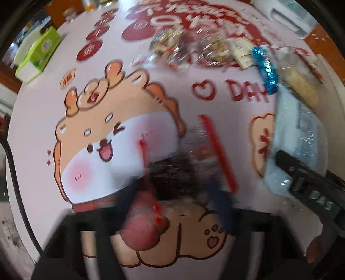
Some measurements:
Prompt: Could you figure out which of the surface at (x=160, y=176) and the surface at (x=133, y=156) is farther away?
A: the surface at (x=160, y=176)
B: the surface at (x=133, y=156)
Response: B

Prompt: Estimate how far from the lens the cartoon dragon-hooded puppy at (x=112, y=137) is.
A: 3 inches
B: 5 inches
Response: B

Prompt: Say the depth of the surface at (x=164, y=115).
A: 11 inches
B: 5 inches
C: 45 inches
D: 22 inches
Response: B

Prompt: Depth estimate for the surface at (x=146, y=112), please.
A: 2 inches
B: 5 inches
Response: B

